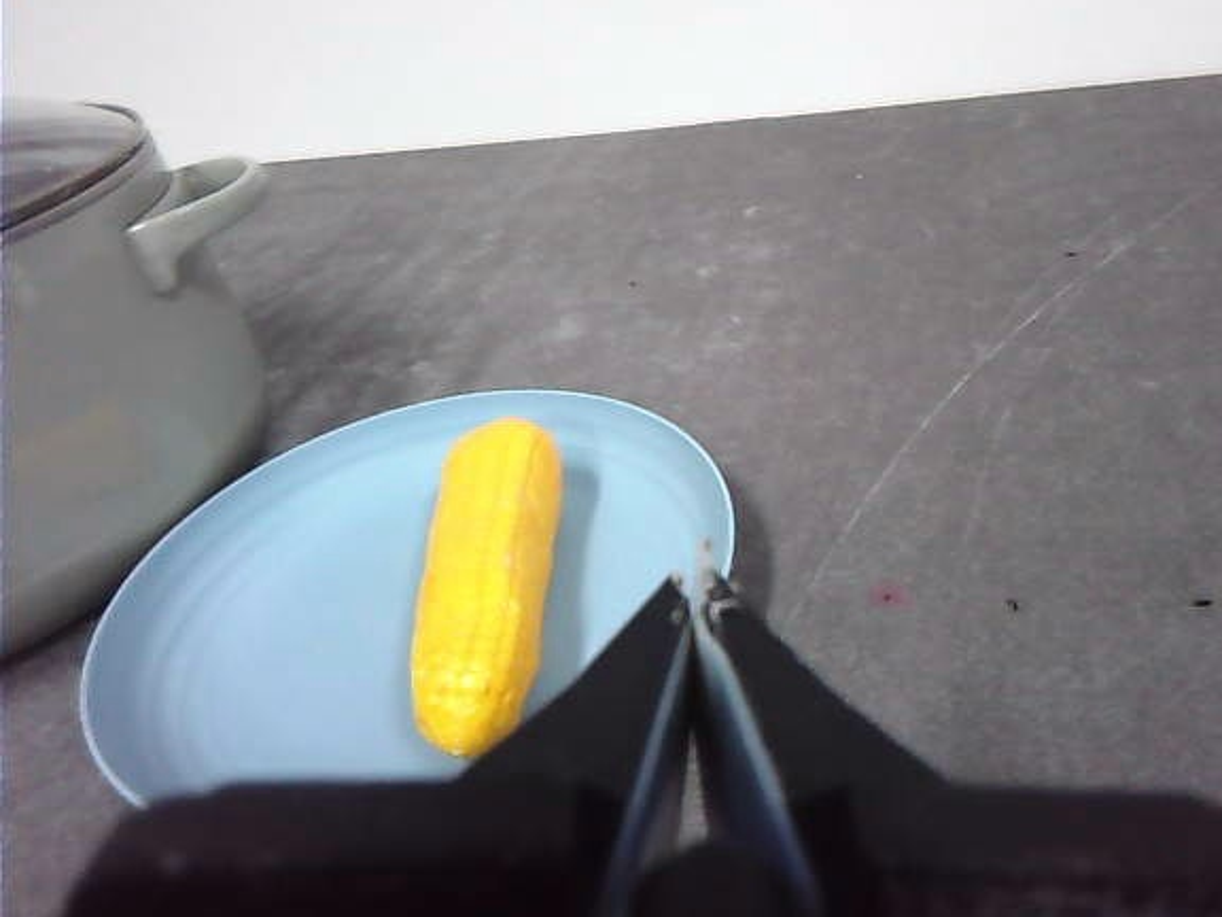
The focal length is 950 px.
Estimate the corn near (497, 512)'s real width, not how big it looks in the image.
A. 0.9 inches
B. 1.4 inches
B.
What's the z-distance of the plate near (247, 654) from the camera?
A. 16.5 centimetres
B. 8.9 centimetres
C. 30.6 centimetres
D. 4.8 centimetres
C.
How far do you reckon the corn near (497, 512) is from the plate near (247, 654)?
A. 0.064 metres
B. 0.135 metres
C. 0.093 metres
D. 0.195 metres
C.
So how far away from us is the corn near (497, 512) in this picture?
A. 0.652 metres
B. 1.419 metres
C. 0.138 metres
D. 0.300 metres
D.
